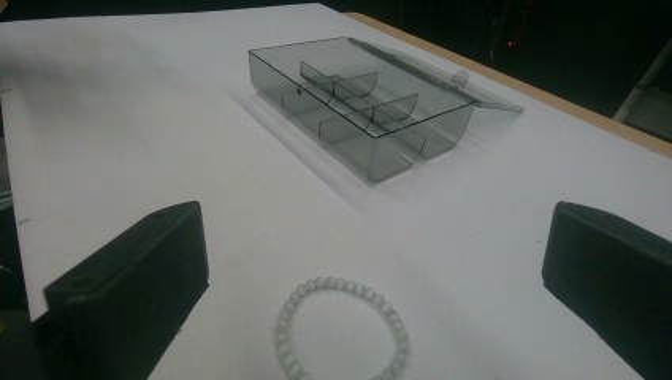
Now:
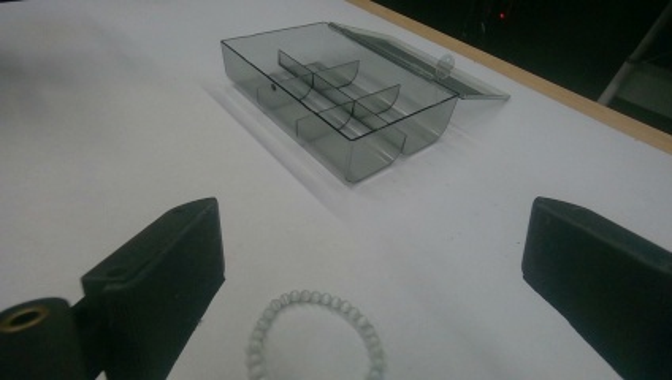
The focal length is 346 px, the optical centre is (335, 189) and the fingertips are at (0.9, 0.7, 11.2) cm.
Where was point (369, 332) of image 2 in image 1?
[393, 318]
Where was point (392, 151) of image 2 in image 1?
[411, 154]
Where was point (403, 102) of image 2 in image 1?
[420, 111]
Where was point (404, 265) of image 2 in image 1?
[426, 258]
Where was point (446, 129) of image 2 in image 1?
[462, 136]
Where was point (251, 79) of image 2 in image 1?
[275, 88]
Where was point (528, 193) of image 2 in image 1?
[546, 197]
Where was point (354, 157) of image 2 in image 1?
[376, 156]
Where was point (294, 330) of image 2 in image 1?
[319, 314]
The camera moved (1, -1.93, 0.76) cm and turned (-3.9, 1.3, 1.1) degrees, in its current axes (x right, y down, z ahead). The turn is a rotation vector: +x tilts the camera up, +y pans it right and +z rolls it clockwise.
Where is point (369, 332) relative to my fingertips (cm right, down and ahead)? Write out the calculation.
Same point in image 1: (393, 318)
Lens distortion: small
Without the rotation = (393, 318) rotated by (3.9, -1.3, -1.1) degrees = (386, 290)
Shift in y = 290 - 332 = -42 px
Pixels from centre = 290 - 189 = 101 px
Depth = (focal length * move down - pixels from centre * move ahead) / shift = (346 * (-1.93) - 101 * 0.76) / (-42) = (-667.78 - 76.76) / (-42) = -744.54 / (-42) = 17.7 cm
Right of the camera = (x - centre x) * depth / focal length = (369 - 335) * 17.7 / 346 = 1.7 cm
Down from the camera = (y - centre y) * depth / focal length = (332 - 189) * 17.7 / 346 = 7.3 cm
From the fingertips = (right, down, depth) - fingertips = (1.7, 7.3, 17.7) - (0.9, 0.7, 11.2) = (0.8, 6.6, 6.5) cm
Between the fingers? no
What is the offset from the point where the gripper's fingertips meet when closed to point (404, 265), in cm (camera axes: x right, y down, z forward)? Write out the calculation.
Same point in image 1: (426, 258)
Lens distortion: small
Without the rotation = (426, 258) rotated by (3.9, -1.3, -1.1) degrees = (418, 232)
Shift in y = 232 - 265 = -33 px
Pixels from centre = 232 - 189 = 43 px
Depth = (focal length * move down - pixels from centre * move ahead) / shift = (346 * (-1.93) - 43 * 0.76) / (-33) = (-667.78 - 32.68) / (-33) = -700.46 / (-33) = 21.2 cm
Right of the camera = (x - centre x) * depth / focal length = (404 - 335) * 21.2 / 346 = 4.2 cm
Down from the camera = (y - centre y) * depth / focal length = (265 - 189) * 21.2 / 346 = 4.7 cm
From the fingertips = (right, down, depth) - fingertips = (4.2, 4.7, 21.2) - (0.9, 0.7, 11.2) = (3.3, 4.0, 10.0) cm
Between the fingers? no
